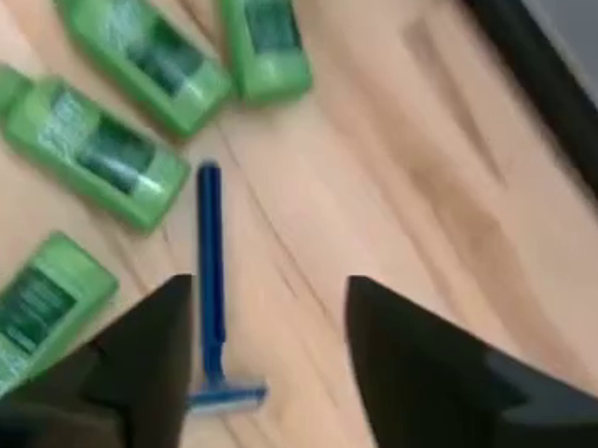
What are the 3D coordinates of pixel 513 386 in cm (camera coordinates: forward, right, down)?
(6.8, 2.4, 1.9)

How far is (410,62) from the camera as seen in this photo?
31.6 cm

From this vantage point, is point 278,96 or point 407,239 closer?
point 278,96

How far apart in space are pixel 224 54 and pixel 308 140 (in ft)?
0.205

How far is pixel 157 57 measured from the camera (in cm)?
24.1

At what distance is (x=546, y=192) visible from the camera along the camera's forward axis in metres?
0.337

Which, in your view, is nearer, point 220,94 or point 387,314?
point 387,314

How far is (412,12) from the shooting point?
32.1 centimetres

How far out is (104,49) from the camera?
0.240m

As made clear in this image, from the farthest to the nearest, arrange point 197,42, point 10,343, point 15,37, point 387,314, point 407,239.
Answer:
1. point 407,239
2. point 197,42
3. point 15,37
4. point 10,343
5. point 387,314

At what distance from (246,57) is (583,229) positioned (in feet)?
0.729

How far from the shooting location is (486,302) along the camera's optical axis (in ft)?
1.032

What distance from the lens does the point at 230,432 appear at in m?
0.257

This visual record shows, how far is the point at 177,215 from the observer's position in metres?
0.261

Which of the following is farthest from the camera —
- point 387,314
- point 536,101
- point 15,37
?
point 536,101

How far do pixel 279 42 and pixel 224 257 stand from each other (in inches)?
4.23

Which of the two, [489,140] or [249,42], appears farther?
[489,140]

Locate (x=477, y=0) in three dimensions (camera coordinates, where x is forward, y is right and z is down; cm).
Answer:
(32.6, 10.2, -12.9)

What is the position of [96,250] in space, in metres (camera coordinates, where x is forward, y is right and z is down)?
(0.245, -0.095, 0.013)

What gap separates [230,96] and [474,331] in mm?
180

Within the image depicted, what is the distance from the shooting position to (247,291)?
0.269 meters

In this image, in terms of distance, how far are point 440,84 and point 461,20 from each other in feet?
0.143

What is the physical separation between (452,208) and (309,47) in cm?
11.8
